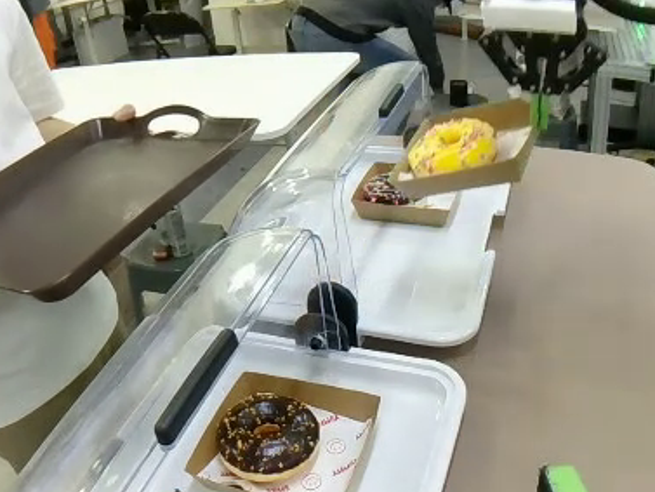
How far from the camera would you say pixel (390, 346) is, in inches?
about 26.1 inches
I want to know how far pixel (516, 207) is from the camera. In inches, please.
about 35.2 inches
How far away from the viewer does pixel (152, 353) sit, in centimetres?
about 43.6 centimetres
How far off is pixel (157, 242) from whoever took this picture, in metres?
about 1.785 metres
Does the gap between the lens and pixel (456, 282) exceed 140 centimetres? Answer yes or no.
no
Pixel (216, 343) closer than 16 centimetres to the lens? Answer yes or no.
no
